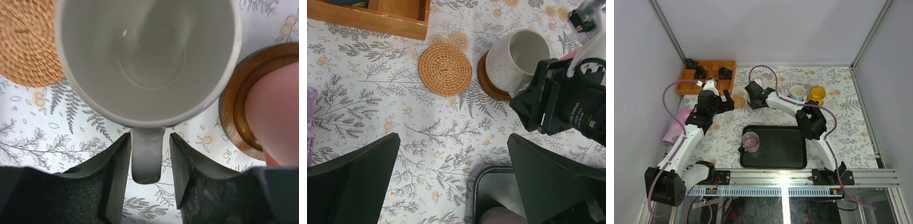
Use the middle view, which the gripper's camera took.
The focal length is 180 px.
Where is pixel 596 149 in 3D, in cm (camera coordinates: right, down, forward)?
(31.4, 7.8, 40.6)

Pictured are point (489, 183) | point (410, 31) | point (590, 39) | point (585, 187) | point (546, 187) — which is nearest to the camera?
point (585, 187)

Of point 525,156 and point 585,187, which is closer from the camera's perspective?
point 585,187

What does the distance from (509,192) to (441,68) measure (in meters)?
0.26

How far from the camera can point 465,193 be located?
31.5 centimetres

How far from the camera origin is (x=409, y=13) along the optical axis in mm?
327

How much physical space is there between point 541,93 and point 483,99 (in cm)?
13.6

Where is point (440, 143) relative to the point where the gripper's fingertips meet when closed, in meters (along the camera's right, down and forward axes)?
(-0.026, 0.031, 0.166)

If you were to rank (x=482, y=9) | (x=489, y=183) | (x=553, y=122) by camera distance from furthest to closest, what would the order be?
(x=482, y=9) → (x=489, y=183) → (x=553, y=122)

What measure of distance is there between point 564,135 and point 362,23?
44.1cm

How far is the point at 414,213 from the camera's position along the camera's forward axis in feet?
0.95

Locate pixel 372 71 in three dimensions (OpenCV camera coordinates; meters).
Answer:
(-0.141, -0.071, 0.300)

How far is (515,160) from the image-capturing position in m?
0.14

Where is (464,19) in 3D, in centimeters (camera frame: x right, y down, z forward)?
(1.3, -18.8, 35.8)

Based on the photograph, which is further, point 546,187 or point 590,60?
point 590,60

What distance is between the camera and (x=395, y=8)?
0.32 meters

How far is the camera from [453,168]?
0.32m

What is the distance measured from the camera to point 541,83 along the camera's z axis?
0.715ft

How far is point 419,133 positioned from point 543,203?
0.24 meters

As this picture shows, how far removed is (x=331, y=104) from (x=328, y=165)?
0.24 metres

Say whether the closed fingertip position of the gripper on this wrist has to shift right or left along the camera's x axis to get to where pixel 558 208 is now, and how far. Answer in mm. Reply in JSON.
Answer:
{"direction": "right", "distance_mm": 48}

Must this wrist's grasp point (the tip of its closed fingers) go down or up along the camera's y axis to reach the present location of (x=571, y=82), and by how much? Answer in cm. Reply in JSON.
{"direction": "up", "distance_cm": 5.5}

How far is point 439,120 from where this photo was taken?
320 millimetres

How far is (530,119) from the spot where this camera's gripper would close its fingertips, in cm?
14.4

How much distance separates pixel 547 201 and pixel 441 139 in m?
0.24

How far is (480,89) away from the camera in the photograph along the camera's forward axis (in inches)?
13.71

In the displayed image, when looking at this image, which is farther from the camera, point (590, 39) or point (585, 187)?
point (590, 39)
